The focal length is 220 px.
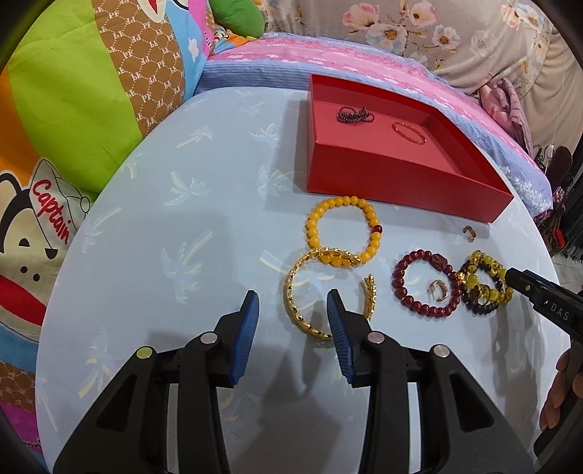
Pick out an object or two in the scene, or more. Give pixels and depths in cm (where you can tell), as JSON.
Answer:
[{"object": "red tray", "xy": [400, 179], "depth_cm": 16.4}, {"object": "gold bangle", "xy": [295, 291]}, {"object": "yellow bead bracelet", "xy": [342, 229]}]

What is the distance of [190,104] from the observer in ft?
0.966

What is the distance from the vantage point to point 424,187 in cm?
16.8

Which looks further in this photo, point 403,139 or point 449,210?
point 403,139

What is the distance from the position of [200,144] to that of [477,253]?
1.016ft

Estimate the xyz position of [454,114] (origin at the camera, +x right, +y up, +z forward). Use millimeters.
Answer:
(396, 298, 378)

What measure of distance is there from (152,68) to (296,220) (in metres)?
0.304

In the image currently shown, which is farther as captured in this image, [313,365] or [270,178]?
[270,178]

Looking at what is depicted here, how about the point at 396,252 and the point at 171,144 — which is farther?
the point at 171,144

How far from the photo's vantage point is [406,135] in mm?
282

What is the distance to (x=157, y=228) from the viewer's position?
0.152 m

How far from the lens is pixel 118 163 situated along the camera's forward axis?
0.667 ft

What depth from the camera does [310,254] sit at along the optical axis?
150mm

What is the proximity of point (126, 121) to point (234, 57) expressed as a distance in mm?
349

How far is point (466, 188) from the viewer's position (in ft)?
0.523

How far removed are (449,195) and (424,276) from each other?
0.279 ft

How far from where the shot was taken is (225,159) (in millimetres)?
206

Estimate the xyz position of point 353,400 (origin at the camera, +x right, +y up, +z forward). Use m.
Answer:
(0.036, -0.094, 0.099)
